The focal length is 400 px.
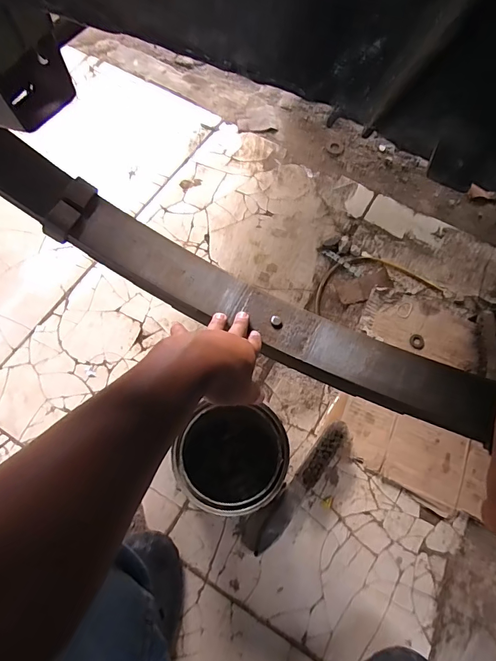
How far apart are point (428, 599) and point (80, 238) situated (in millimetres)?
696

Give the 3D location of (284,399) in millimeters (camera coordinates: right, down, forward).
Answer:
(63, 121, 699)

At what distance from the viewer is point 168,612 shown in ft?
1.70

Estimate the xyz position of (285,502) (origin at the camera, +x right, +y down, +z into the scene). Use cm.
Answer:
(5.7, 26.5, 61.2)

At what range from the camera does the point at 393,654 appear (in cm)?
52.9

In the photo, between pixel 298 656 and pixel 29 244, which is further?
pixel 29 244

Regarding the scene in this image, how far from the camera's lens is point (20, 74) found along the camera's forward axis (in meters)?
0.32

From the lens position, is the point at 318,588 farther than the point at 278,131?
No

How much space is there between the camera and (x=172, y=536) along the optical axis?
600 millimetres

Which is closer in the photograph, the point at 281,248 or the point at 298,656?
the point at 298,656

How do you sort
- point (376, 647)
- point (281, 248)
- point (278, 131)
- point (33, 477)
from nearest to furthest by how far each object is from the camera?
point (33, 477) → point (376, 647) → point (281, 248) → point (278, 131)

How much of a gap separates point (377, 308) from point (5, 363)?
2.240ft

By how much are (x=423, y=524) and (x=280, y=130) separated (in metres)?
0.86

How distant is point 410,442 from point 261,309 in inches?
15.38

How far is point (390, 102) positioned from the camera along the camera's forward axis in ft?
0.56

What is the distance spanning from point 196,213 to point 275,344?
48.6cm

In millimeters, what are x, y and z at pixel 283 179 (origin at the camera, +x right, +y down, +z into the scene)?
(78, -336, 882)

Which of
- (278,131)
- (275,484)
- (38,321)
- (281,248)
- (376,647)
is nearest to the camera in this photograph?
(275,484)

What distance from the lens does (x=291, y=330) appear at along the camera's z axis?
0.47 m

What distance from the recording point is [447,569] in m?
0.61

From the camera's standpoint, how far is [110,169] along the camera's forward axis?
88.1 cm

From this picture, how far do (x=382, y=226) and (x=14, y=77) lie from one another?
2.311 feet

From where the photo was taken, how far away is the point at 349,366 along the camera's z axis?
0.46 metres
